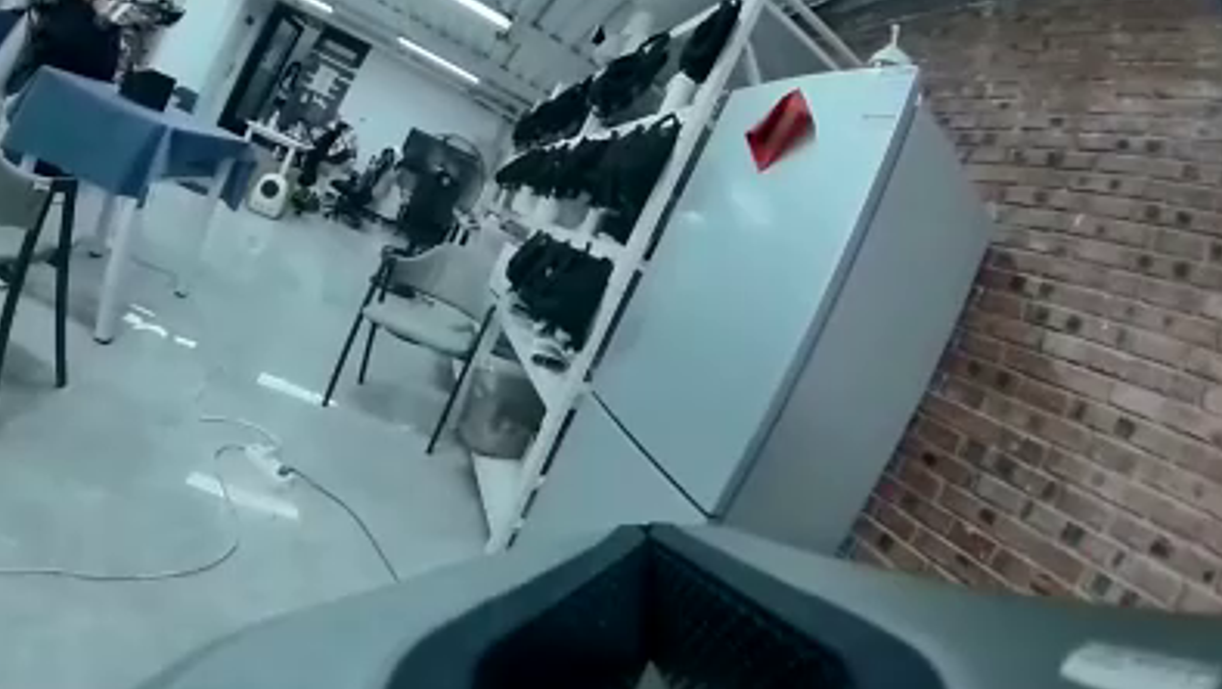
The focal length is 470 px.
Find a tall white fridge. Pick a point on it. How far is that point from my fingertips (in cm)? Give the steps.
Where the fingertips would meet: pixel (670, 513), depth ~ 11.0 cm
Tall white fridge: pixel (767, 361), depth ~ 75.0 cm
Ahead = object depth - fingertip depth = 75.0 - 11.0 = 64.0 cm
Right of the fingertips ~ 20.5 cm
Down from the fingertips ~ 5.1 cm
Total distance = sqrt(ahead**2 + right**2 + down**2) = sqrt(64.0**2 + 20.5**2 + 5.1**2) = 67.4 cm
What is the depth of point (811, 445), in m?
0.815
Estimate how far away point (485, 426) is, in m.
1.572
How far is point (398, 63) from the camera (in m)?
4.139
